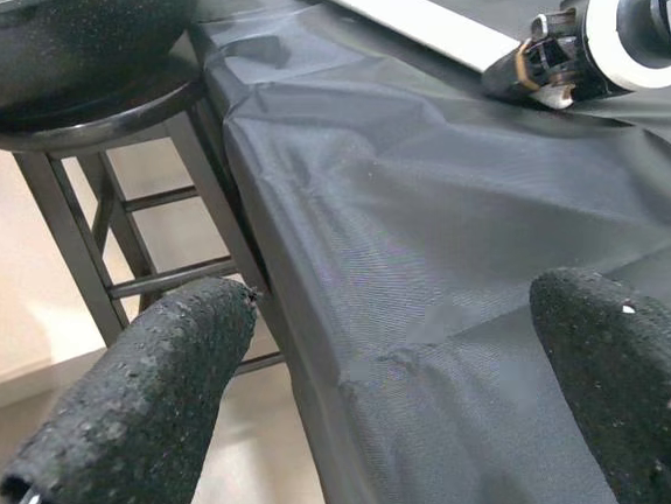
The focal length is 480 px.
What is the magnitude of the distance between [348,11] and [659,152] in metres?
0.34

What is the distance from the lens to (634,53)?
8.33 inches

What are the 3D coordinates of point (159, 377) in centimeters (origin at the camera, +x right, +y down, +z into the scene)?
(-2.4, 1.7, 6.6)

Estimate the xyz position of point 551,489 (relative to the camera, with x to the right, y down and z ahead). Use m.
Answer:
(0.060, 0.066, 0.129)

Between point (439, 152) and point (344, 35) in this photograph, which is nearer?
point (439, 152)

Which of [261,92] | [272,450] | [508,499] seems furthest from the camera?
[272,450]

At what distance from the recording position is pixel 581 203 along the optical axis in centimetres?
21.6

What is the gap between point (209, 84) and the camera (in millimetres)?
425

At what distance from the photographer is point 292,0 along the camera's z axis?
0.52 meters

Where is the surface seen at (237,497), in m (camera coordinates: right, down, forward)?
(-0.169, 0.424, 0.824)

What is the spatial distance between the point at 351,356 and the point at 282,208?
0.336 ft

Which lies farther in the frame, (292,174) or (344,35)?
(344,35)

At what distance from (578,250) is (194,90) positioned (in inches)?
15.38

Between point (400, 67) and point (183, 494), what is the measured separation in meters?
0.34

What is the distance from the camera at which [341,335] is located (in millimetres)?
179

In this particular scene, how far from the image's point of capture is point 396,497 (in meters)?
0.14

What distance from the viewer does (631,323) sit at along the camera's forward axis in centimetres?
6.8

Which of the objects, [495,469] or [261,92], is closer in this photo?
[495,469]

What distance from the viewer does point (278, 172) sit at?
27.1cm

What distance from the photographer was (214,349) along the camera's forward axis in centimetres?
8.3

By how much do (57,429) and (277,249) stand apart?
0.631 feet

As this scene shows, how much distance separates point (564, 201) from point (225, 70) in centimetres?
29.1

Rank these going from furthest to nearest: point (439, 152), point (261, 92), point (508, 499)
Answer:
point (261, 92), point (439, 152), point (508, 499)
